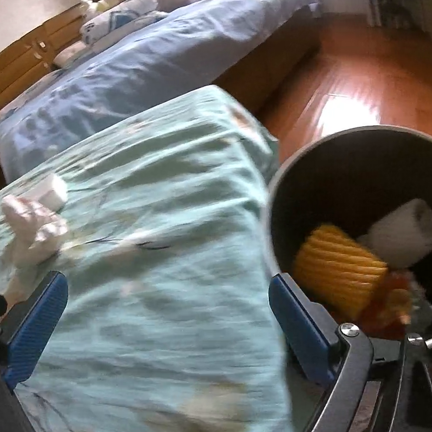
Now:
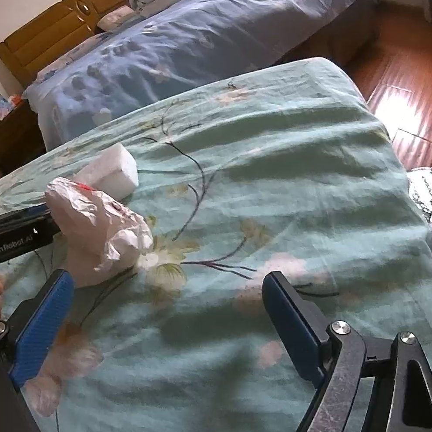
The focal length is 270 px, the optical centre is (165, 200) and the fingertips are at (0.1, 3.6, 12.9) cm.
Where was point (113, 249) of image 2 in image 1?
[40, 235]
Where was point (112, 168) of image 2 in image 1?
[48, 189]
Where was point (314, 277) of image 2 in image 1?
[151, 238]
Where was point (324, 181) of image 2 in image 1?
[175, 179]
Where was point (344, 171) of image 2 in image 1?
[191, 171]
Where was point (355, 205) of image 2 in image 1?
[190, 191]
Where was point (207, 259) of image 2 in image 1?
[98, 238]
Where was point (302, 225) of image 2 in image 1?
[156, 209]
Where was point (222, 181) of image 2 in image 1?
[115, 190]
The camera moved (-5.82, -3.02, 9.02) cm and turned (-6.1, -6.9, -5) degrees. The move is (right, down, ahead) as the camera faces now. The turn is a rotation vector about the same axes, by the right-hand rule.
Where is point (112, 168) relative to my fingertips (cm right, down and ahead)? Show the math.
In image 1: (48, 189)
Lens distortion: too large to triangulate
Estimated depth ≈ 22.9 cm
Right of the camera = (x - centre x) · depth / focal length = (112 - 165) · 22.9 / 270 = -4.5 cm
Down from the camera = (y - centre y) · depth / focal length = (168 - 200) · 22.9 / 270 = -2.7 cm
Offset = (right, down, depth) - fingertips = (-4.5, -2.7, 22.9) - (0.1, 3.6, 12.9) = (-4.6, -6.3, 10.0) cm
Between the fingers? no
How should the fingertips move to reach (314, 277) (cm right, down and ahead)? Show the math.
In image 1: (151, 238)
Lens distortion: too large to triangulate
Estimated depth ≈ 11.3 cm
Right of the camera ≈ 7.3 cm
Down from the camera ≈ 3.7 cm
Offset = (right, down, depth) - fingertips = (7.3, 3.7, 11.3) - (0.1, 3.6, 12.9) = (7.2, 0.1, -1.6) cm
Between the fingers? no
